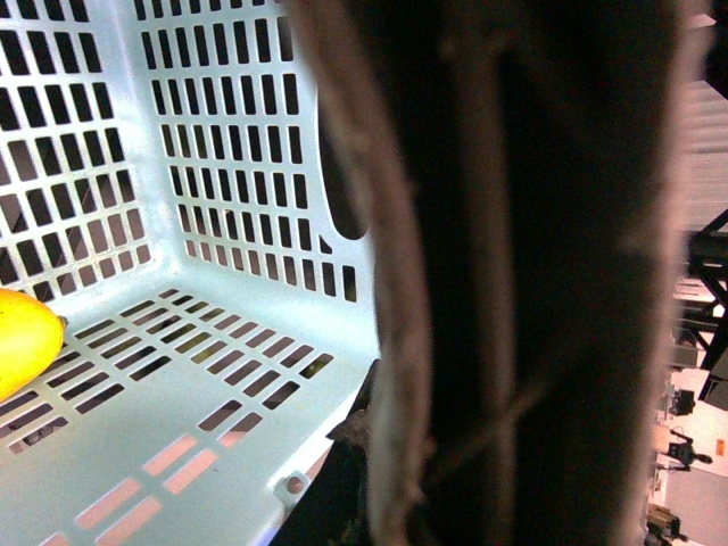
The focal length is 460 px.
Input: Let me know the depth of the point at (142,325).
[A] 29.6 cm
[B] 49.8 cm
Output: A
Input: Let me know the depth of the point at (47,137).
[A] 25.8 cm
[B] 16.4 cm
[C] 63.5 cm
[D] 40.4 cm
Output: A
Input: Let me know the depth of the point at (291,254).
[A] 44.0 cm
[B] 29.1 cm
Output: B
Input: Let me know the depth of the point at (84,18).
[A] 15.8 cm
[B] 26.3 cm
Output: B
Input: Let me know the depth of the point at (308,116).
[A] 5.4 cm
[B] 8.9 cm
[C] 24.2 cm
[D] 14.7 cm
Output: C
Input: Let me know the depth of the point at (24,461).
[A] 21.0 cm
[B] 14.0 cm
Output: A
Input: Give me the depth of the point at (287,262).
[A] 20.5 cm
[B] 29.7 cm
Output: B
